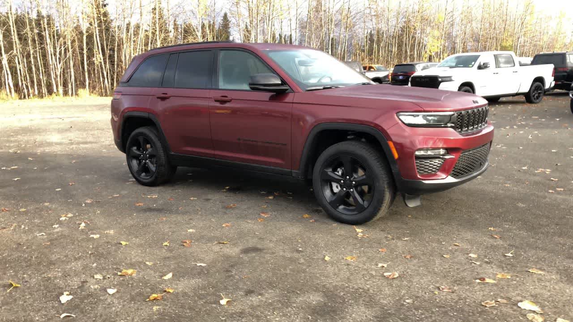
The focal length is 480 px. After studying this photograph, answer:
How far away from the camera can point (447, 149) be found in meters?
4.54

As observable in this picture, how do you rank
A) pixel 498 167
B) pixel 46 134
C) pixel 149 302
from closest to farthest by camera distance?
pixel 149 302 → pixel 498 167 → pixel 46 134

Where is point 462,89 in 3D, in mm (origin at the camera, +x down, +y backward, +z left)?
(-2458, -16484, -6048)

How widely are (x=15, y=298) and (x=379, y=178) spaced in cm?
320

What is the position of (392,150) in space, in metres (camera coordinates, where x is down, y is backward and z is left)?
(-0.10, -4.52, -1.00)

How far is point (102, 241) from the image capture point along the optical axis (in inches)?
180

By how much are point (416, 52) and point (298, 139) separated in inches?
2362

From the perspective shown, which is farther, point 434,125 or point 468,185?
point 468,185

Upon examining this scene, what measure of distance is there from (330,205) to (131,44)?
1385 inches

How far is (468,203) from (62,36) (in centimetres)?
3587

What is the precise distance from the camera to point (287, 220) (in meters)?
5.16

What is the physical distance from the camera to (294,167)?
5.24 metres

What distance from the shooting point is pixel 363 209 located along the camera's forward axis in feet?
15.9

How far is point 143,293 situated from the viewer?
11.4ft

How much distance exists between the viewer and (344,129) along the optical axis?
4750 millimetres

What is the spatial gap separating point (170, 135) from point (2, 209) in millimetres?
2173

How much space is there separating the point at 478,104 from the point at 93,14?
36.5 m

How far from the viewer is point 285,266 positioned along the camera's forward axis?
3926mm

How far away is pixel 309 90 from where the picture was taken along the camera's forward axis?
5.15 m

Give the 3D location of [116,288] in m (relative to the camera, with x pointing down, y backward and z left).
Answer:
(0.95, -3.55, 1.26)

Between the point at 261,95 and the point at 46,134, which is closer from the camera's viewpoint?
the point at 261,95

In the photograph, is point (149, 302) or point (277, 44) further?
point (277, 44)

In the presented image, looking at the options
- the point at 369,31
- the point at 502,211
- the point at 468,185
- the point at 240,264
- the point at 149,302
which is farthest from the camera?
the point at 369,31
